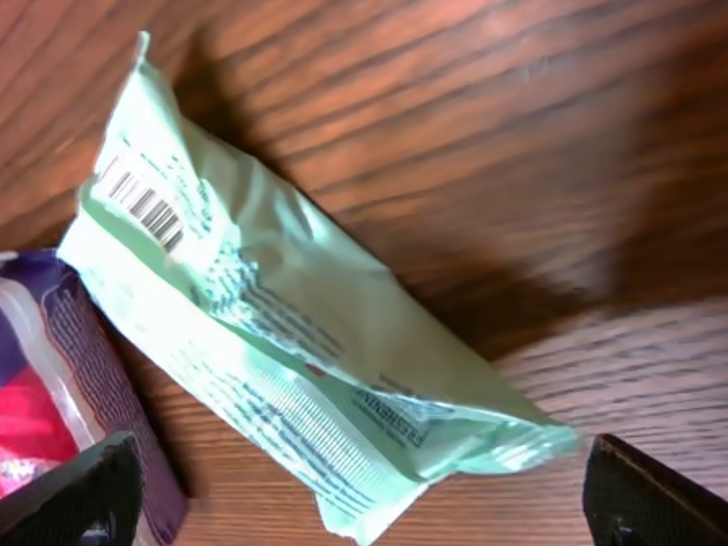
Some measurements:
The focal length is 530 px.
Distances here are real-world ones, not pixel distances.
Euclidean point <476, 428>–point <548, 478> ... 4cm
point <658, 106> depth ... 9cm
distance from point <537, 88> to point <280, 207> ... 6cm
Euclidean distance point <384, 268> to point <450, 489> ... 7cm
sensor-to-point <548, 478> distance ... 14cm
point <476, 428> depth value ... 11cm
